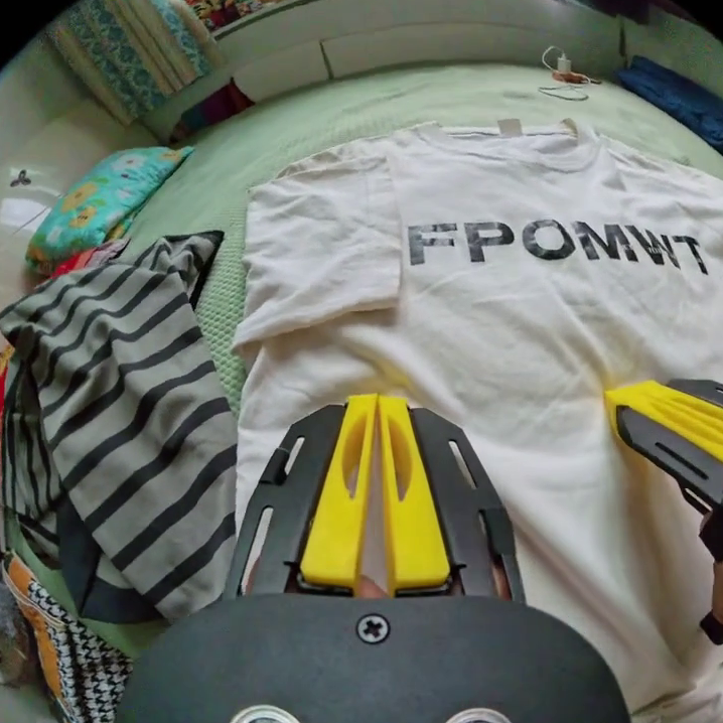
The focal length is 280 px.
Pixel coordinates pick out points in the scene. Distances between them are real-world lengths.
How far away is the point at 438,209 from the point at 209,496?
0.279m

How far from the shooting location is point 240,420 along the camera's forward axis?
0.177 meters

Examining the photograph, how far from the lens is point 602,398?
0.425 ft

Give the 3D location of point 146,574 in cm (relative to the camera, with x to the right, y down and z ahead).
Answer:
(-16.6, 14.5, 13.3)

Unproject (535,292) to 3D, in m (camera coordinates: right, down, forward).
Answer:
(0.115, -0.051, 0.169)

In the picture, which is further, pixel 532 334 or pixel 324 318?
pixel 324 318

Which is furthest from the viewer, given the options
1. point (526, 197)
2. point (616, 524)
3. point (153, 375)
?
point (526, 197)

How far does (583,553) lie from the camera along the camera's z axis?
9.5cm

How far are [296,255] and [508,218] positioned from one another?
17.8 cm

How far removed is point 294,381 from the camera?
0.182 metres

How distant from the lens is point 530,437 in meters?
0.134

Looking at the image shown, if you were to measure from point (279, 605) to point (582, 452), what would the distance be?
16.2 centimetres

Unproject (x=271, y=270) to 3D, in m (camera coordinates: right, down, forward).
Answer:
(-0.077, -0.080, 0.235)

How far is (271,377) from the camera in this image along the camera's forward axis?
0.187 m

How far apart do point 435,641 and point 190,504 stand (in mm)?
186

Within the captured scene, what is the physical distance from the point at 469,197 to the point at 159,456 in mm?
326

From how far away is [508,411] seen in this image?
0.472 ft

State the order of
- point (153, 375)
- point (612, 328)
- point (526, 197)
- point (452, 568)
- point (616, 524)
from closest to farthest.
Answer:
point (452, 568) < point (616, 524) < point (612, 328) < point (153, 375) < point (526, 197)

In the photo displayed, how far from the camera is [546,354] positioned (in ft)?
0.494

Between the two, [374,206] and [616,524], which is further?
[374,206]

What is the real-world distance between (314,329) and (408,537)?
156mm

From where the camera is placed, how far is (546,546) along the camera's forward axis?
105mm

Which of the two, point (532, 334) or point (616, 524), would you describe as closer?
point (616, 524)
